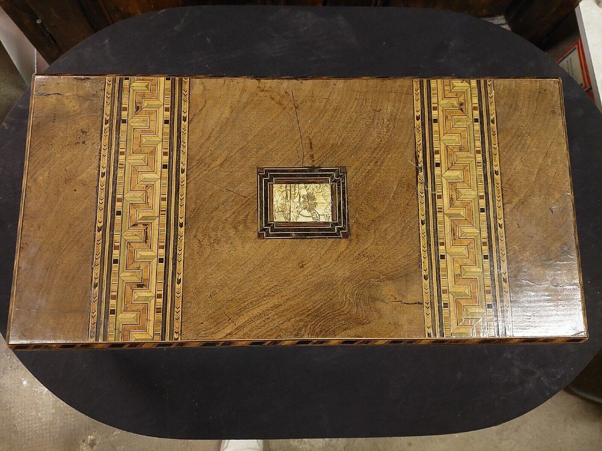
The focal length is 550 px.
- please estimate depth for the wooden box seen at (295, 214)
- 39.8 centimeters
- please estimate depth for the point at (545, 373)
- 39.5 centimeters
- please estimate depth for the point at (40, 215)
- 39.1 centimeters
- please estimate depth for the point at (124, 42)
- 42.2 centimeters
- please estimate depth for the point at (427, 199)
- 40.1 centimeters
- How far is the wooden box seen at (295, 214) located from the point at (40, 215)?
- 18.0 centimeters
